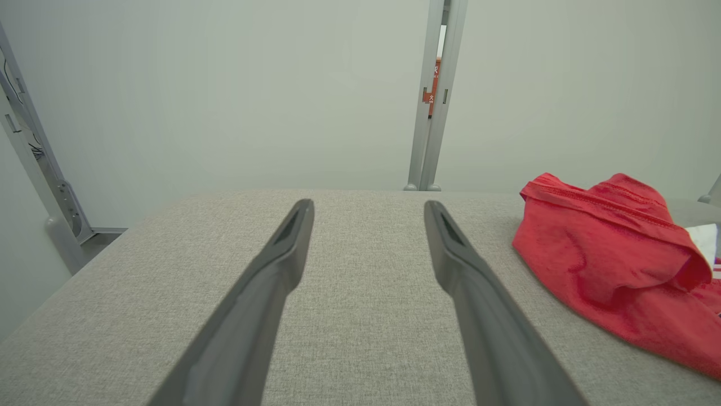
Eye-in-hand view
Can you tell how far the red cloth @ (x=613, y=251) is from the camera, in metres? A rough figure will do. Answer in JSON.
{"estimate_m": 0.22}
